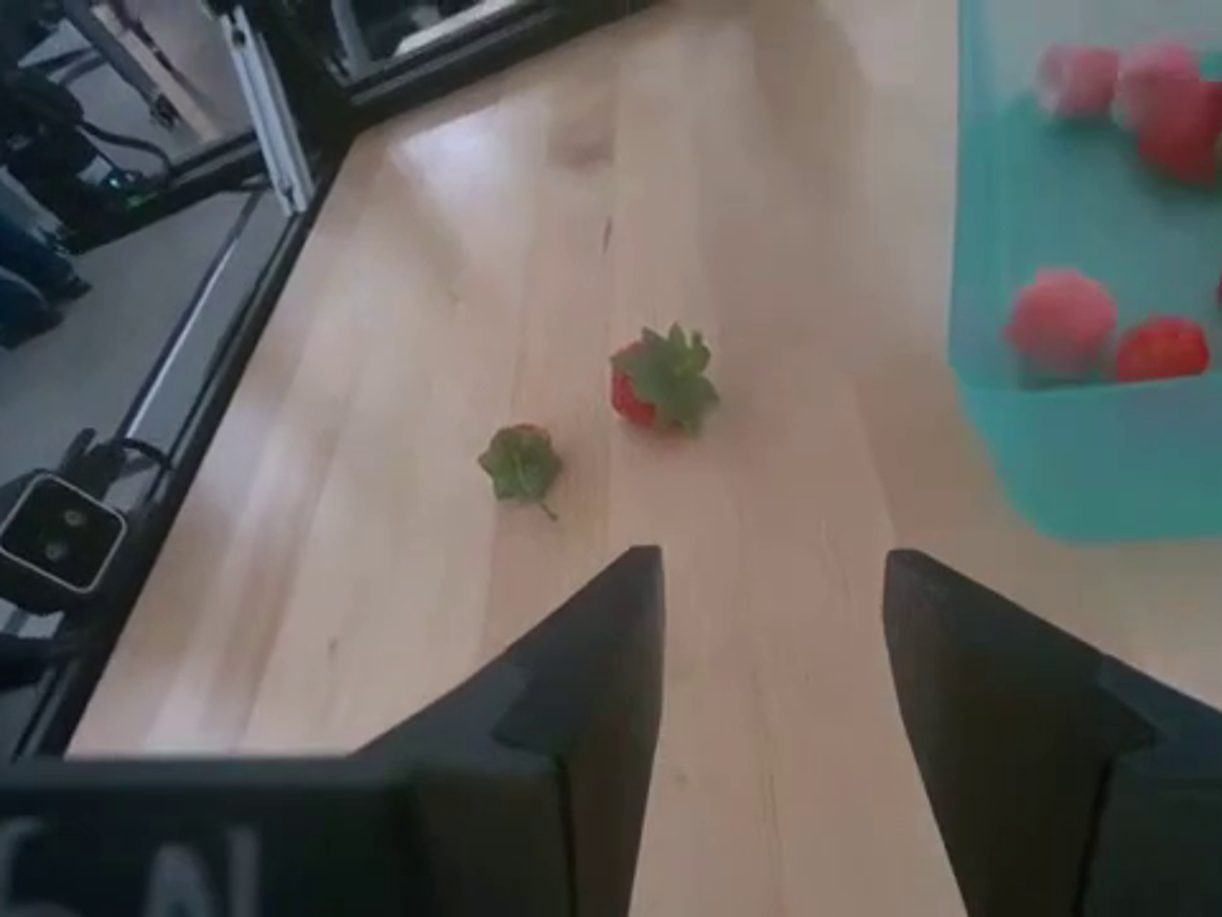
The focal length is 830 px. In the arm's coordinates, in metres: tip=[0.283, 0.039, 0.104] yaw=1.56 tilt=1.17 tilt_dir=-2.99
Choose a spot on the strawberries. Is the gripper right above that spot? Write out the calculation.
Strawberries: at (653, 385)
Where the gripper would land: (938, 866)
Gap right in the picture ≈ -0.063 m
Gap up in the picture ≈ 0.156 m
Picture right, in the arm's axes = (cos(yaw), sin(yaw)) = (cos(1.56), sin(1.56)) = (0.011, 1.000)
Picture up, in the arm's axes = (-sin(yaw), cos(yaw)) = (-1.000, 0.011)
Move = gap right × picture right + gap up × picture up = -0.063 × (0.011, 1.000) + 0.156 × (-1.000, 0.011) = (-0.157, -0.061) m
Goal = tip + move = (0.283, 0.039) + (-0.157, -0.061) = (0.126, -0.022) m
Distance to move = √((-0.157)² + (-0.061)²) = 0.168 m
Lined up (within 0.02 m)? 0.168 ≥ 0.02, so no
